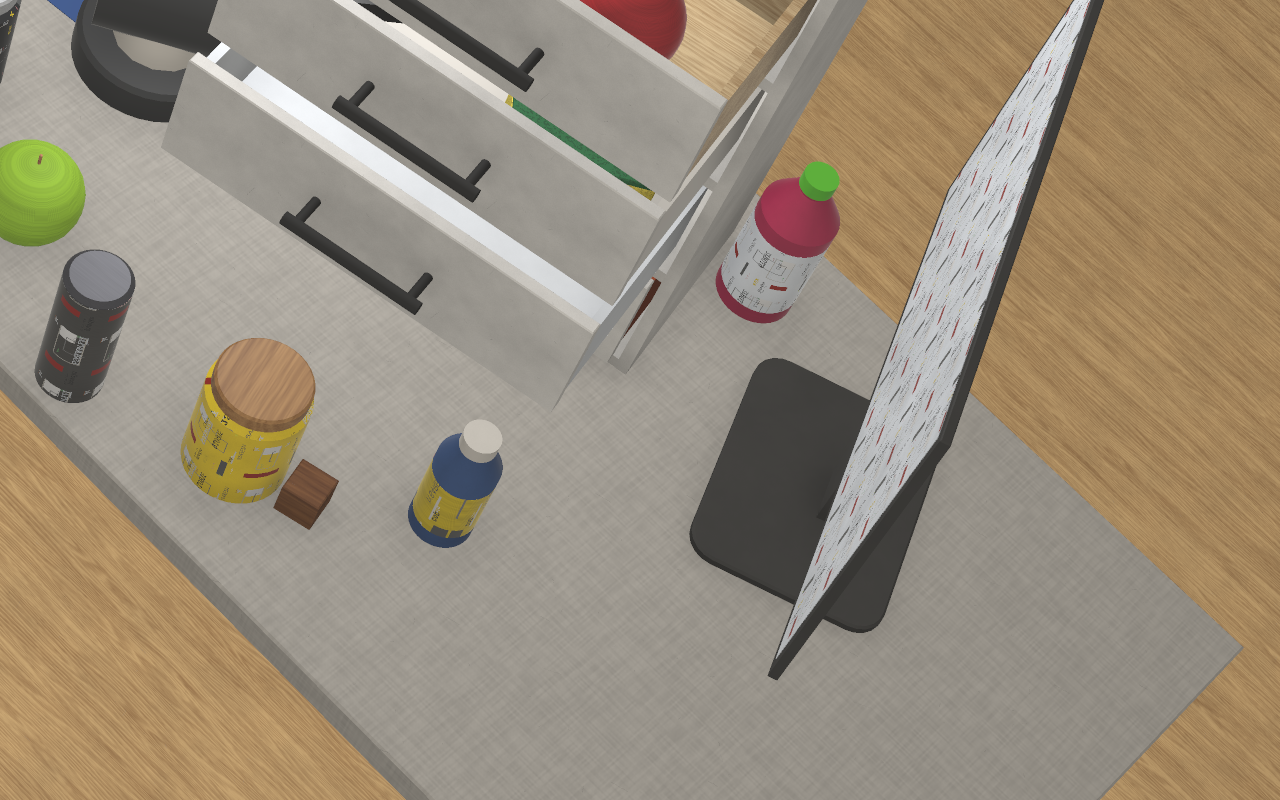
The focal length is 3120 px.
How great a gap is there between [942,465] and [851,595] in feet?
0.574

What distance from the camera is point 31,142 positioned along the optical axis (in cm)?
239.1

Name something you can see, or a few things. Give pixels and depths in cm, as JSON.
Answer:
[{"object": "cube", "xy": [306, 494], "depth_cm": 234.1}, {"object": "can", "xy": [84, 325], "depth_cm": 227.1}]

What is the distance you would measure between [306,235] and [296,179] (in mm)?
48

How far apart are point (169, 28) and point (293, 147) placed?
0.243m

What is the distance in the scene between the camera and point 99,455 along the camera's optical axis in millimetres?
2341

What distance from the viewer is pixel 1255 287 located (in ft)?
13.150

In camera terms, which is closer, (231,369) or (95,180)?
(231,369)

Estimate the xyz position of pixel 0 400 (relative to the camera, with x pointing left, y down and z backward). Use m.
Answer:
(0.680, 0.001, -3.317)

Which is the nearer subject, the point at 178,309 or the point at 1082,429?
the point at 178,309

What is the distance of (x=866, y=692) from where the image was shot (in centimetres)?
244.5

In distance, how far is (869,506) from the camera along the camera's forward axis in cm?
218.6

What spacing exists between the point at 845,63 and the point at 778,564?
1.628m

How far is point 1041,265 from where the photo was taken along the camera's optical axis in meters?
3.909

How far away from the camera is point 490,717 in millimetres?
2324

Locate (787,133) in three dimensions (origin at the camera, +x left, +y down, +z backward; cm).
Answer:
(-11.9, -21.6, -252.4)

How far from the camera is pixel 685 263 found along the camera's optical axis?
7.937 feet

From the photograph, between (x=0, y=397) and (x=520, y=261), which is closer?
(x=520, y=261)
